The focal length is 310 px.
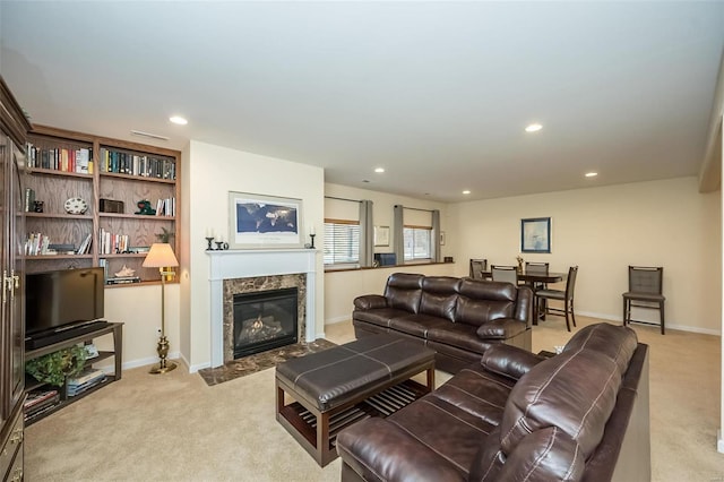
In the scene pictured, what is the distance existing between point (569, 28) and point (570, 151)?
2.41 meters

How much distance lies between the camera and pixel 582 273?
19.0ft

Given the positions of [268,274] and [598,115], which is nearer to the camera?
[598,115]

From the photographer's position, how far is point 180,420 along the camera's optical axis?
93.3 inches

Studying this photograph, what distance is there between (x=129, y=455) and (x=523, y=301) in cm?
355

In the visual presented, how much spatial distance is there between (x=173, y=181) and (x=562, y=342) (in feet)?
17.7

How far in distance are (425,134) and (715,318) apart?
5.30 meters

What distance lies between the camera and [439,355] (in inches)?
126

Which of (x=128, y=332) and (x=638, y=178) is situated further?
(x=638, y=178)

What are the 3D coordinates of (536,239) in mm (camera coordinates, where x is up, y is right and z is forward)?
(35, 3607, 6359)

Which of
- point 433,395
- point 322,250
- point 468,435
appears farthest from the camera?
point 322,250

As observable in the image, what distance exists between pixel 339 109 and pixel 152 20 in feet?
4.33

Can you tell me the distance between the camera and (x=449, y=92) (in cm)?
224

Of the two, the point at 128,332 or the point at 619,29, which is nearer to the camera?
the point at 619,29

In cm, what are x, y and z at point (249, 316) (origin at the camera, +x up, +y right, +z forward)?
(-92, -137, 375)

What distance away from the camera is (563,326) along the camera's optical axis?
4.96m

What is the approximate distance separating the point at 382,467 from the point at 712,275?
6184 mm

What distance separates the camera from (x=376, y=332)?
150 inches

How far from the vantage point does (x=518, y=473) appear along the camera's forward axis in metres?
0.80

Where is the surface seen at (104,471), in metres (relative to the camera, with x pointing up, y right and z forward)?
(-1.38, -1.55, 1.85)

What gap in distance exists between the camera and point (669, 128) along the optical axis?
289cm

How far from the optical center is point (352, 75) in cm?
202

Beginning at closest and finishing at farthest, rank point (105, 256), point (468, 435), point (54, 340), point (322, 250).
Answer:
point (468, 435) → point (54, 340) → point (105, 256) → point (322, 250)
